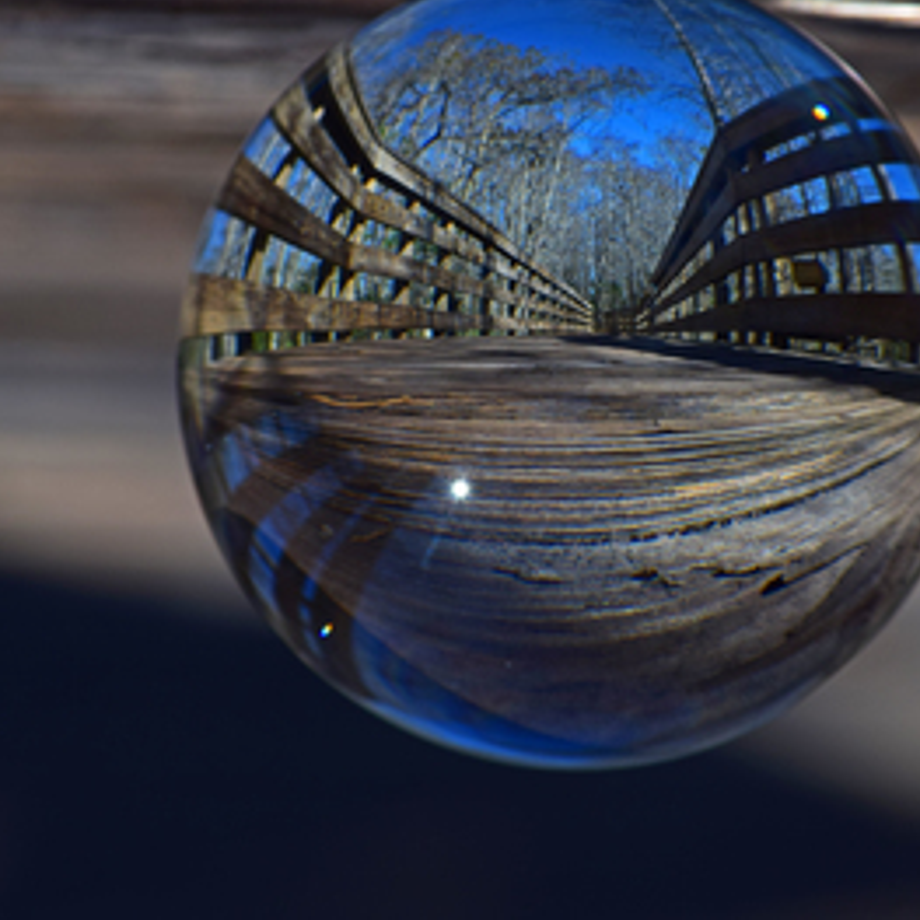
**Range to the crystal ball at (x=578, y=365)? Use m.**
0.130 meters

